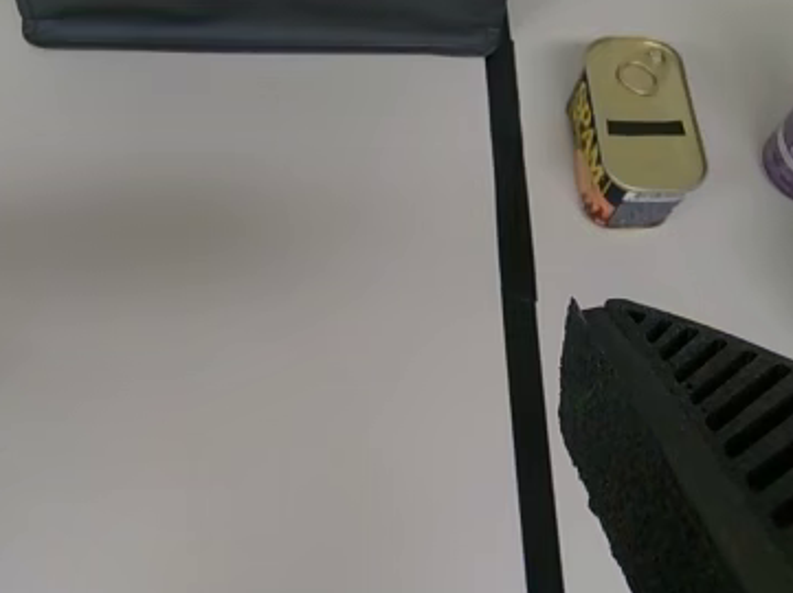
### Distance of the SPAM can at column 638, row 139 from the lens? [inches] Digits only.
18.2

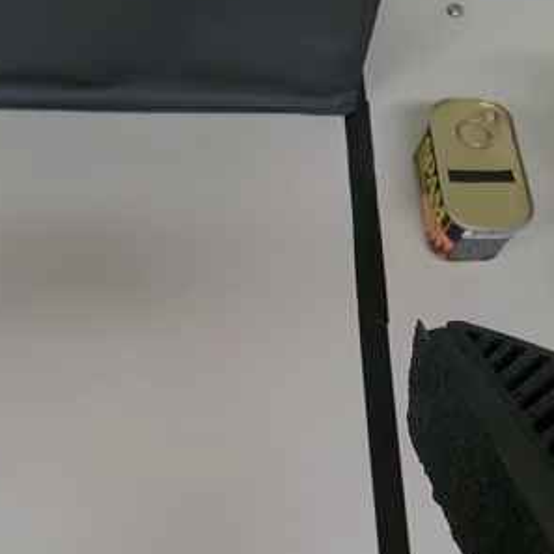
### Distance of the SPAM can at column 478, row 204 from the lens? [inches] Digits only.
17.9

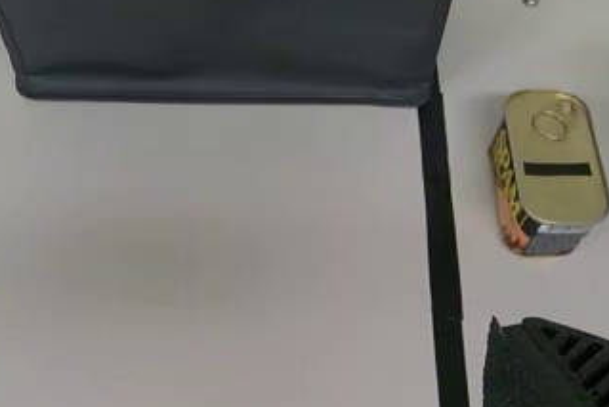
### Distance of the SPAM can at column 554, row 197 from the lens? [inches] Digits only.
17.9

